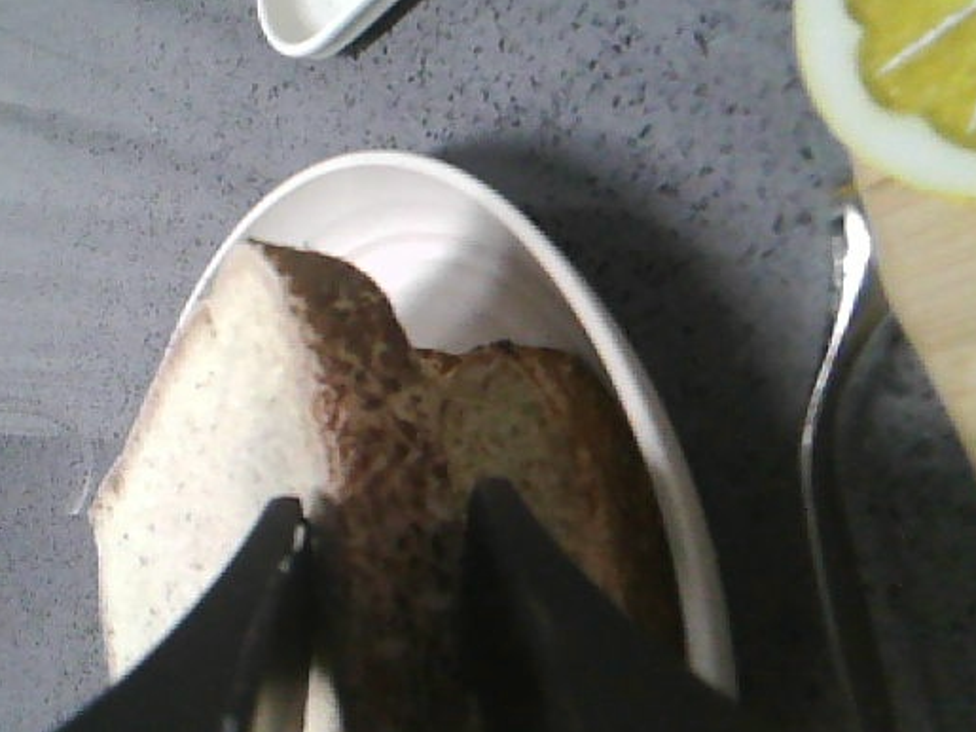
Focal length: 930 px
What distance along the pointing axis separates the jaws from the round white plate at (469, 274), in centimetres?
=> 8 cm
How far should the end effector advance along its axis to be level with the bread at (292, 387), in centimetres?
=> 2 cm
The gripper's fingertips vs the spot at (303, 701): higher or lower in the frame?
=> Higher
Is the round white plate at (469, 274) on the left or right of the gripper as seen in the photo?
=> Right
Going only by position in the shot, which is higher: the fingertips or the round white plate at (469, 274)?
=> The round white plate at (469, 274)
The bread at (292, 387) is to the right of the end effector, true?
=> No
